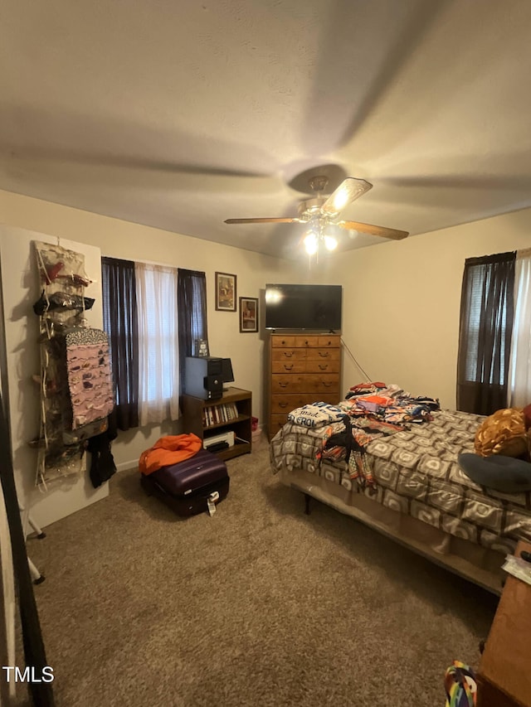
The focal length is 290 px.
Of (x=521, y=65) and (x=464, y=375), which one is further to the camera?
(x=464, y=375)

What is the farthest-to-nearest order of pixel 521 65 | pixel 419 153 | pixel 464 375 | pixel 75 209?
1. pixel 464 375
2. pixel 75 209
3. pixel 419 153
4. pixel 521 65

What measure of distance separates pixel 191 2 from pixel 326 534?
2.79 meters

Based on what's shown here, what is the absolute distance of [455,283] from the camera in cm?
308

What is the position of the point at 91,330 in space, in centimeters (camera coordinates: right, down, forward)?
(-134, -18, 222)

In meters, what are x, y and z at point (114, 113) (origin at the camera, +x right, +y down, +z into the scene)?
(-0.75, -1.20, 1.44)

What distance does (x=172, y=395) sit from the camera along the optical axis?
3.22m

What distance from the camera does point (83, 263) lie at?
2.25m

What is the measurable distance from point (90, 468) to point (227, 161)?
2555mm

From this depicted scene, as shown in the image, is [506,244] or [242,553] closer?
[242,553]

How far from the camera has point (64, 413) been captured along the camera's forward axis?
84.0 inches

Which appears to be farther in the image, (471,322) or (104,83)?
(471,322)

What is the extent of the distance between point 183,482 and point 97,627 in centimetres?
87

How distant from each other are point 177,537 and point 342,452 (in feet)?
4.25

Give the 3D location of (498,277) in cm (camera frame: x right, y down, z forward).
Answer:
(220, -72, 274)

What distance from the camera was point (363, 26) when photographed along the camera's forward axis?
3.37 feet

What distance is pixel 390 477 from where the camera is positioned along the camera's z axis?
1.72 metres

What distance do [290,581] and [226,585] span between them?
368 mm

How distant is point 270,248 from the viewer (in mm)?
3816

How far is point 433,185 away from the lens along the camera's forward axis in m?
2.16

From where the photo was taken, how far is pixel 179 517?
7.34 ft

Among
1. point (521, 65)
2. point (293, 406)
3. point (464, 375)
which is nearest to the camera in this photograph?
point (521, 65)

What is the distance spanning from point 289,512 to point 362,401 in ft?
3.80
